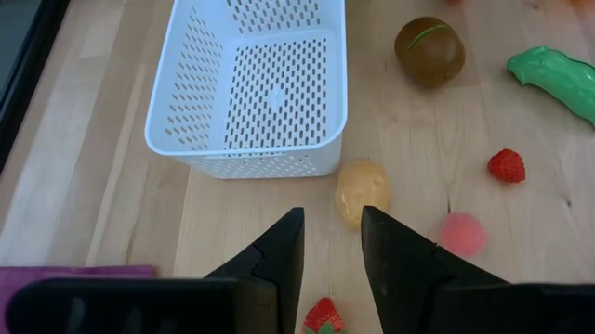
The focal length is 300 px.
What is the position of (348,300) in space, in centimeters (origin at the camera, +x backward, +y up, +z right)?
(-22.7, -9.9, 3.6)

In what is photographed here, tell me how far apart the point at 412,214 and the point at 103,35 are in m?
0.43

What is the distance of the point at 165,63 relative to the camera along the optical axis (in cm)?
23.7

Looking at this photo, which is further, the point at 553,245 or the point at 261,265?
the point at 553,245

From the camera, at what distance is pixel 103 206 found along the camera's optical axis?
295 millimetres

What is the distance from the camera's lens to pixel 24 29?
40.3cm

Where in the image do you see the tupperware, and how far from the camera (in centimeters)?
(252,94), 30.8 centimeters

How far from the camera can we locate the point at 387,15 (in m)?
0.32

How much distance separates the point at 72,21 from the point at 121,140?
22.7cm

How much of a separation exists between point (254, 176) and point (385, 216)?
184mm

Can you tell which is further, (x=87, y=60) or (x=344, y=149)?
(x=87, y=60)

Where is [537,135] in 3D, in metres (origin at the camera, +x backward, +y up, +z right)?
(-0.246, 0.028, 0.197)

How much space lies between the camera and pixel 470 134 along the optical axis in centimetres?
25.7

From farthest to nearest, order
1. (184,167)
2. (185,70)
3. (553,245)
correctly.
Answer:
(184,167) → (185,70) → (553,245)

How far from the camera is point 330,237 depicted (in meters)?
0.25

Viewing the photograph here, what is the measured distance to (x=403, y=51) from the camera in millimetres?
266

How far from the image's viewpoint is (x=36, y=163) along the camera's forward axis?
0.33 metres

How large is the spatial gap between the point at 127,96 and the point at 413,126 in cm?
31.2
